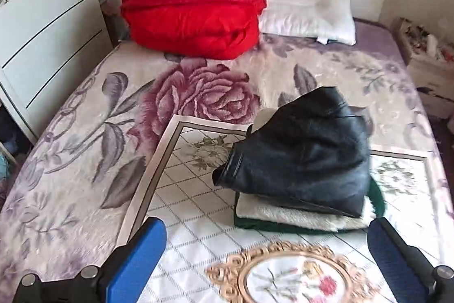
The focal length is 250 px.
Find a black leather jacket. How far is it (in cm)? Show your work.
Pixel: (304, 155)
Opposite edges: (286, 207), (304, 94)
Size in the image = √((304 - 286)² + (207 - 94)²) = 114 px
True size ≈ 21.1 cm
Distance = focal length · true size / size in the image = 250 · 21.1 / 114 = 46.3 cm
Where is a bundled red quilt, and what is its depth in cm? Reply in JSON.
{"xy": [193, 0], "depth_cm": 76.8}
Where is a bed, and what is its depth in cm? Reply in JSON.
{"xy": [59, 155], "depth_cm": 61.5}
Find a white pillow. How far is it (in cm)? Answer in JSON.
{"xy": [308, 19], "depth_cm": 105.3}
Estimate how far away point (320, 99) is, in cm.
45.3
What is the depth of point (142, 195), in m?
0.569
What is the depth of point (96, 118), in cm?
72.0
